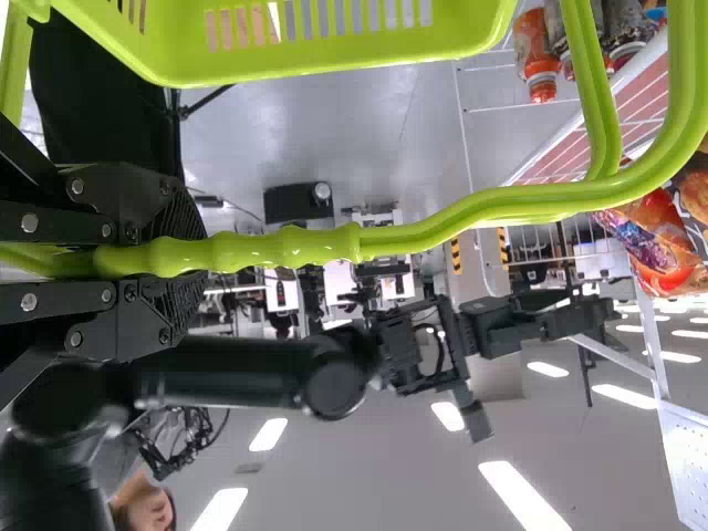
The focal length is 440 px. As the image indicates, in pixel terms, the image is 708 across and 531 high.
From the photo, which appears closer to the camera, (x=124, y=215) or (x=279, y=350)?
(x=124, y=215)

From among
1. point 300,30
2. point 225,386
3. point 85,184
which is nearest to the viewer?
point 85,184

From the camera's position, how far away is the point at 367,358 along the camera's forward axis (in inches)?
18.61

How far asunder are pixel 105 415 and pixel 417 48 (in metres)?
0.440

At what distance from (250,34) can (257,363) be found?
30.9 centimetres

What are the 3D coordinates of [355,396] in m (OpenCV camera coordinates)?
(0.003, 0.142, 0.457)

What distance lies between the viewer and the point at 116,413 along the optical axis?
433 millimetres

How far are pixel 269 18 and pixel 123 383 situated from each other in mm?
370

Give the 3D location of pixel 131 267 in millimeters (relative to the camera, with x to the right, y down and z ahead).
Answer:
(-76, 2, 148)

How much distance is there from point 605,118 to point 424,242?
0.333 feet

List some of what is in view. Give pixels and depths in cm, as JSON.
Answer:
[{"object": "green basket", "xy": [331, 50], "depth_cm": 33.2}]

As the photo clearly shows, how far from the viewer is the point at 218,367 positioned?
0.454 m

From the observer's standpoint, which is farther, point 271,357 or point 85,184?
point 271,357

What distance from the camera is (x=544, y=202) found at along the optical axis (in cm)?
16.0

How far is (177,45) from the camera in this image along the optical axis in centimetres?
33.4

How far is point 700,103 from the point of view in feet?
0.474

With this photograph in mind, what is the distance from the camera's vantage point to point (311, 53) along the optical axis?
33.3cm

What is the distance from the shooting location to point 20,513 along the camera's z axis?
40.3cm
